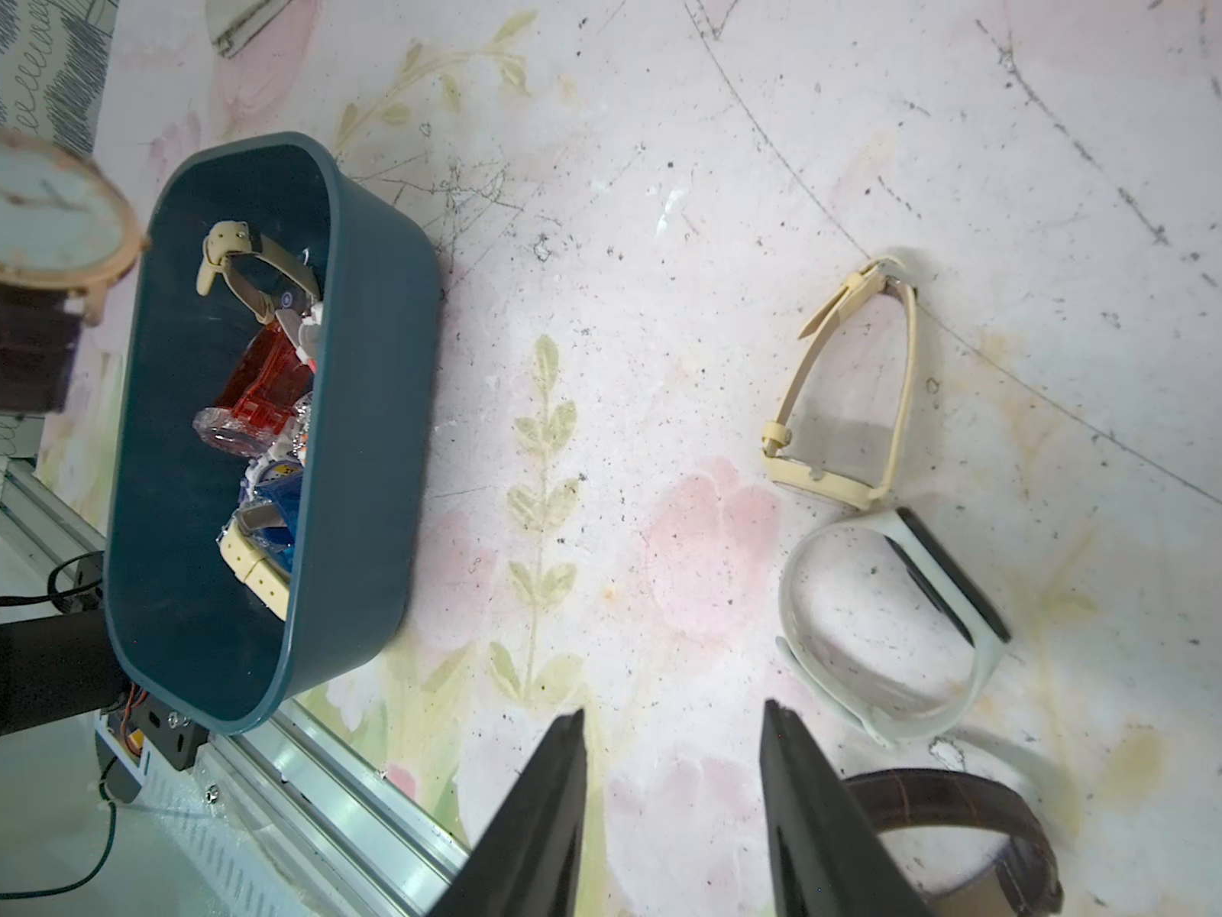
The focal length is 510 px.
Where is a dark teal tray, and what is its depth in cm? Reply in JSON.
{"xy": [204, 647], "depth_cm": 25.3}
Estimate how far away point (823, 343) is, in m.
0.182
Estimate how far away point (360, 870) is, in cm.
27.1
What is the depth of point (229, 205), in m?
0.274
